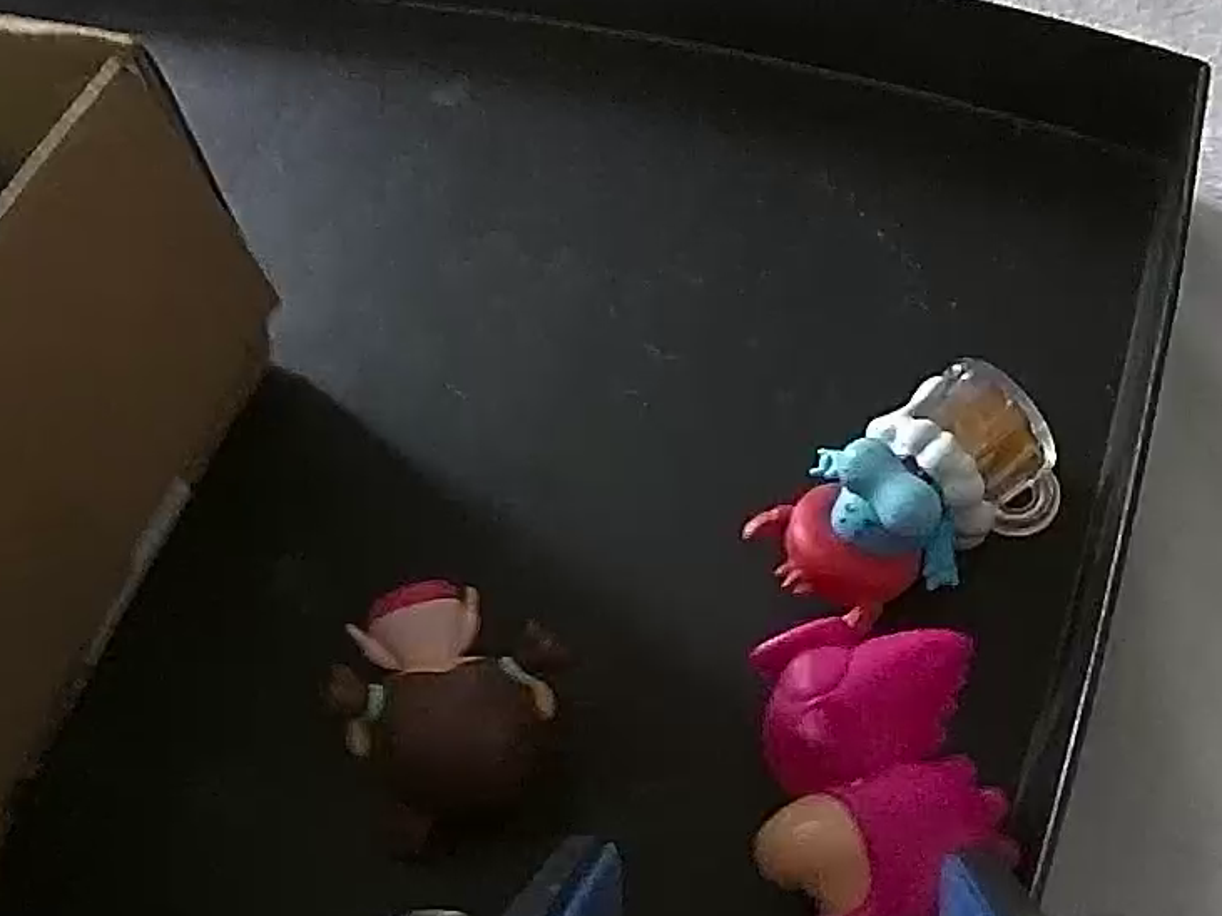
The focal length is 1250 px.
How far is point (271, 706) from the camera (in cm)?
24.0
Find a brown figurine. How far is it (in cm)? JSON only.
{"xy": [452, 731], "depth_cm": 21.4}
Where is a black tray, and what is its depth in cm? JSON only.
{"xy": [609, 224], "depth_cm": 28.9}
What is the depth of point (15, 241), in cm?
17.5
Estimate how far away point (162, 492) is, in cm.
23.5
